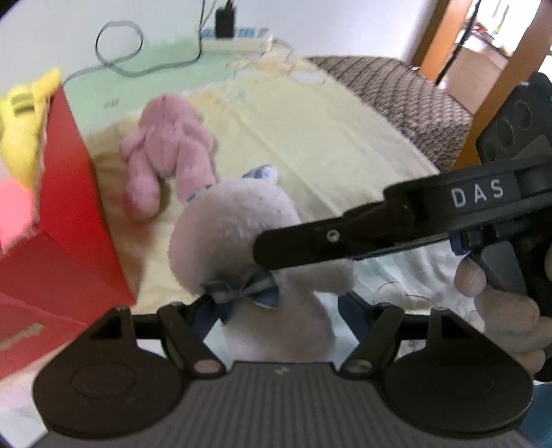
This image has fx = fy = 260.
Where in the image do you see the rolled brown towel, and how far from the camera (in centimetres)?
Not in frame.
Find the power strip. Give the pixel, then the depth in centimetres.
x=238, y=40, 39 centimeters
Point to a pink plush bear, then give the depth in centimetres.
x=173, y=152, 22 centimeters
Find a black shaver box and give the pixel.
Black shaver box not found.
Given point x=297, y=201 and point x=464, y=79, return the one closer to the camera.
Point x=297, y=201.
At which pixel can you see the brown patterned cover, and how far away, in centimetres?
x=407, y=93, 71 centimeters
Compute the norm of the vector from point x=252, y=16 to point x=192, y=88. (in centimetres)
Approx. 39 centimeters.
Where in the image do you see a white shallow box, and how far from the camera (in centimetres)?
White shallow box not visible.
